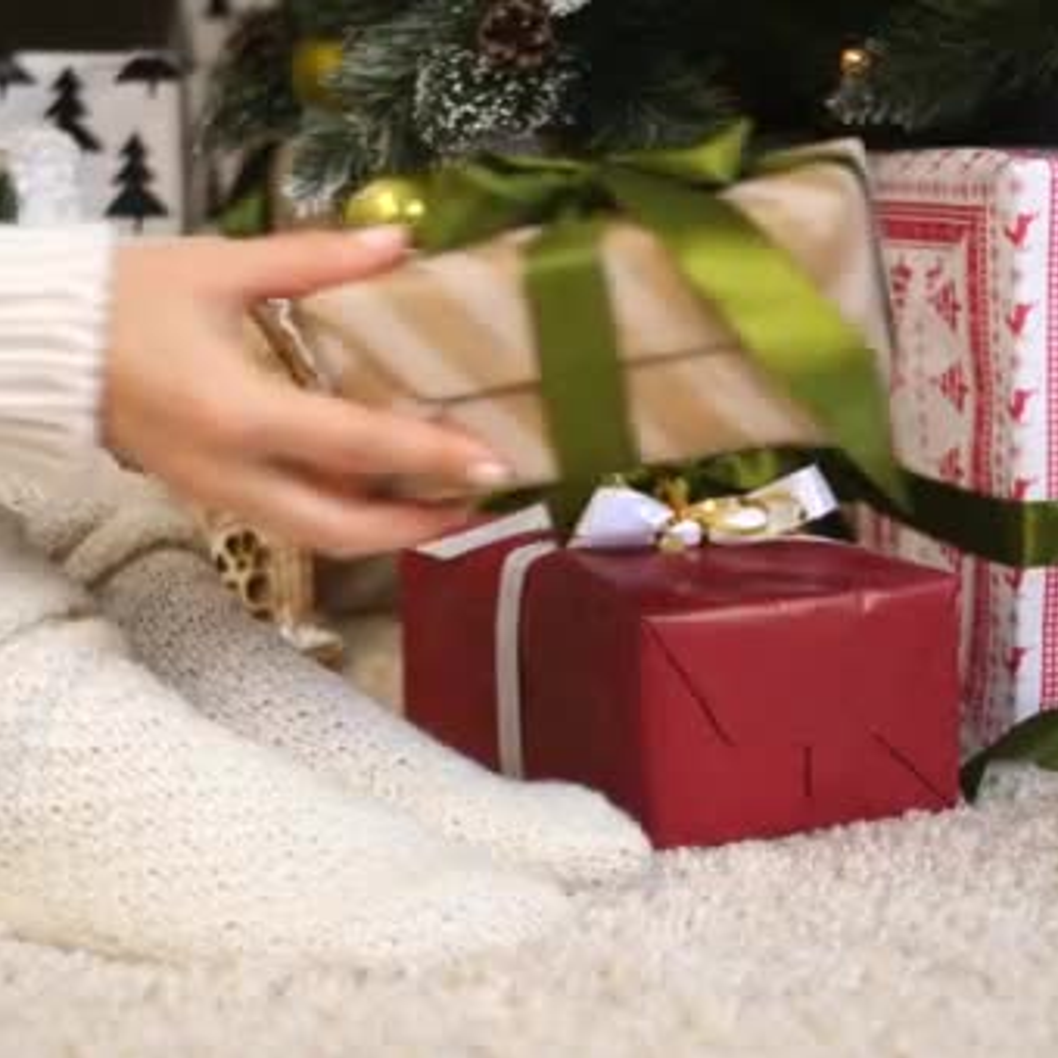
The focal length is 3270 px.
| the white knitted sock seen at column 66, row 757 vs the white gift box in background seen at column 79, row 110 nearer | the white knitted sock |
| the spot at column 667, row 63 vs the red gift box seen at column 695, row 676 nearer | the red gift box seen at column 695, row 676 |
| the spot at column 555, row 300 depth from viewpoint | 100.8 centimeters |
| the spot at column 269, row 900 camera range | 100.4 centimeters |
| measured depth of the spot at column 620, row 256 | 100.8 centimeters |
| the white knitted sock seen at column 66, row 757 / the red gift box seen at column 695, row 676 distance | 21.8 centimeters |
